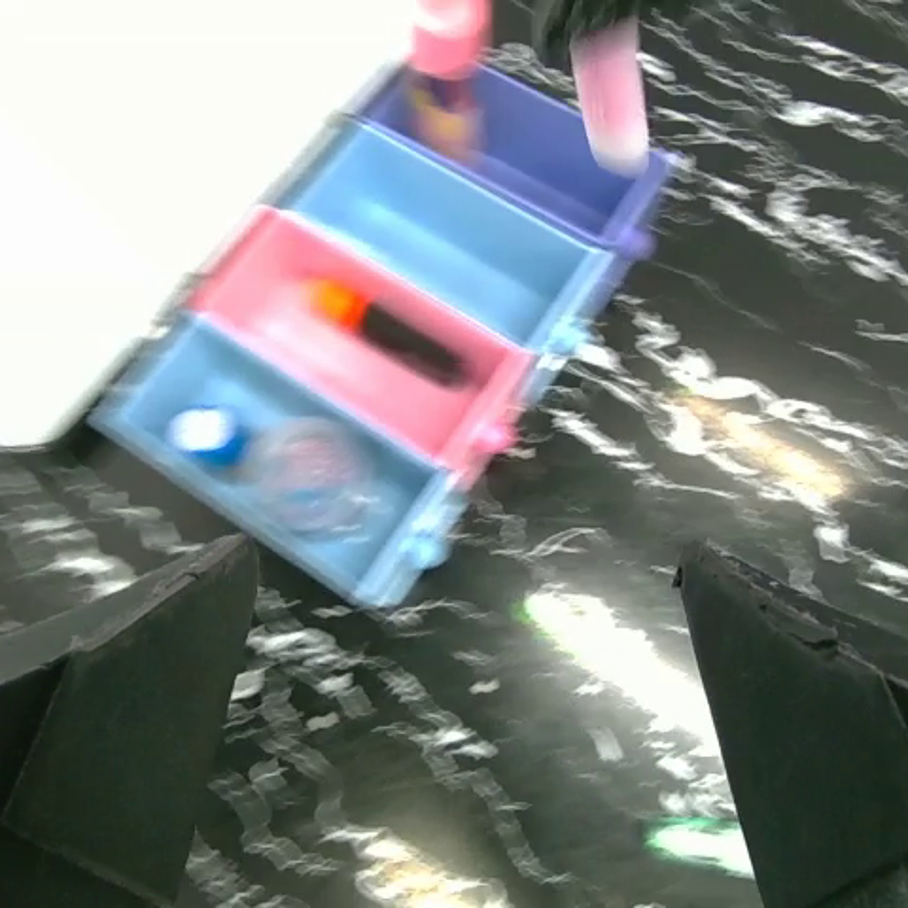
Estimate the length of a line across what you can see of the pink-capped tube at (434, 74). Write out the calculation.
Actual size ≈ 3.4 cm
Edges: (411, 72), (471, 79)
Apparent size = sqrt((471 - 411)^2 + (79 - 72)^2) = 60 px
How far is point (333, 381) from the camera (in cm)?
45.2
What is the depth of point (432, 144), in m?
0.45
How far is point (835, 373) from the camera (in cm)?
46.2
